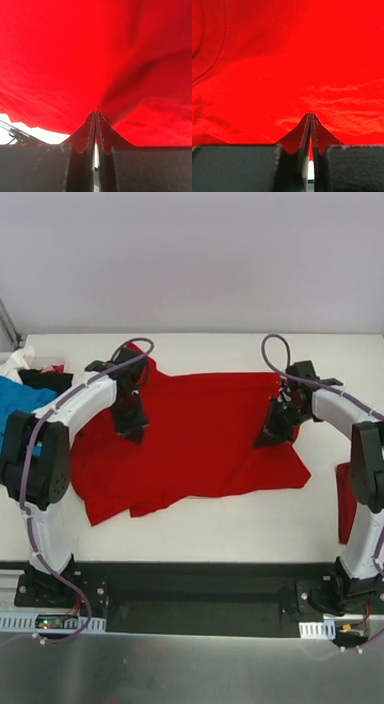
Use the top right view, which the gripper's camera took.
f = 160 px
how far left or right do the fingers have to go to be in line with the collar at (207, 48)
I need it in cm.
left by 9.2 cm

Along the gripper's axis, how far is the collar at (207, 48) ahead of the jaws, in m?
about 0.045 m

